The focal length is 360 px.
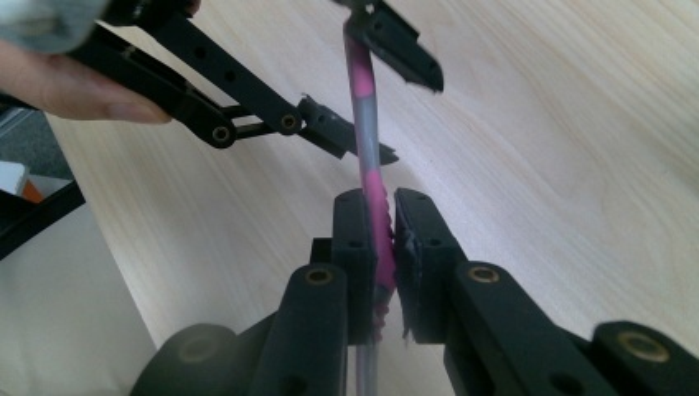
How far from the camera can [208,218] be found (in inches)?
8.75

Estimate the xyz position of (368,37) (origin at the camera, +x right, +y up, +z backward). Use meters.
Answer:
(0.007, 0.054, -0.121)

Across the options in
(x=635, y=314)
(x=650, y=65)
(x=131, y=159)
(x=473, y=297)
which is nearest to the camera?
(x=473, y=297)

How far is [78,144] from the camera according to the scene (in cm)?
25.2

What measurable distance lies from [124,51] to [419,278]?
0.320 ft

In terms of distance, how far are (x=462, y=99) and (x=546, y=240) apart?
9.3 centimetres

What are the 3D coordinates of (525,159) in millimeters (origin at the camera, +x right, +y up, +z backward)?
(99, 22, -201)

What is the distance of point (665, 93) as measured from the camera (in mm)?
197

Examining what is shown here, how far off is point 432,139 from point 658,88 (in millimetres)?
127

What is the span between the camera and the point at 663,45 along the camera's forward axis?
20.4 cm

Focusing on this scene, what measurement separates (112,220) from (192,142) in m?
0.072

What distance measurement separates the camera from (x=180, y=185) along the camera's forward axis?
0.231 m

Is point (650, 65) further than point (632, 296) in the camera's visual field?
Yes

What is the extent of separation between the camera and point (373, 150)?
98mm

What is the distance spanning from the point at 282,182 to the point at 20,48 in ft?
0.448

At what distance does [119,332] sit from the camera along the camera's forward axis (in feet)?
0.910

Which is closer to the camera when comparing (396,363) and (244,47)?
(396,363)

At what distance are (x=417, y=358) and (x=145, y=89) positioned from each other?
0.169m

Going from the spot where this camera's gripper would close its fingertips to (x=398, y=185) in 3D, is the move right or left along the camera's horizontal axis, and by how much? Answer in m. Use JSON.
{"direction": "right", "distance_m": 0.020}

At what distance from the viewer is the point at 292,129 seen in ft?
0.420

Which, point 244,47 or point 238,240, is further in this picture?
point 244,47

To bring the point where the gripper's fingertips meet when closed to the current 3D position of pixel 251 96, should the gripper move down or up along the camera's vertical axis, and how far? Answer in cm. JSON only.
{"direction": "up", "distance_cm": 3.9}

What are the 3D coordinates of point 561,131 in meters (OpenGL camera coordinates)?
(0.120, 0.037, -0.201)

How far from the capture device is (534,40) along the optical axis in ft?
0.712

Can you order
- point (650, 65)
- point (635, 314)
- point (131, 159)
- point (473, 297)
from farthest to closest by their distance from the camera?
point (131, 159) → point (650, 65) → point (635, 314) → point (473, 297)

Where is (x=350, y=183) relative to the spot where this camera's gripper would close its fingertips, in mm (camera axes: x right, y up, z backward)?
(-8, 15, -101)

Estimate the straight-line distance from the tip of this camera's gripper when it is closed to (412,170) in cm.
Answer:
10.4
